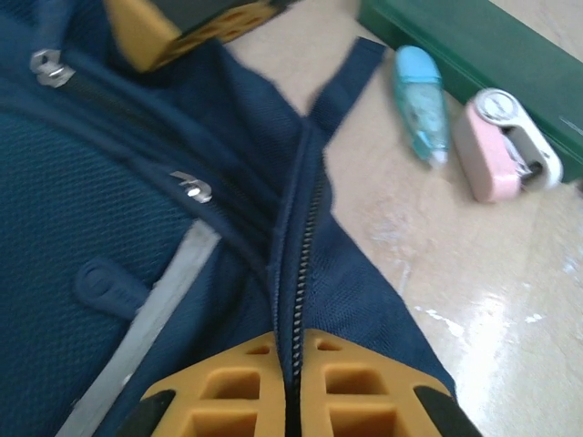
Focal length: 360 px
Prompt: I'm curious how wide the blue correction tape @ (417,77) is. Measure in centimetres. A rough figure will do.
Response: 3 centimetres

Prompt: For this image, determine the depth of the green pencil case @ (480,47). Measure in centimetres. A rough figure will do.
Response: 24 centimetres

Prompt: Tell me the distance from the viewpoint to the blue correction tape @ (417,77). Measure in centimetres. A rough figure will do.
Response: 23 centimetres

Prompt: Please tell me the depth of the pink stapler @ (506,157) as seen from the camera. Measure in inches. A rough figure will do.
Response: 8 inches

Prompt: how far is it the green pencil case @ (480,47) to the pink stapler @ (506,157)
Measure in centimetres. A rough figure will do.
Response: 9 centimetres

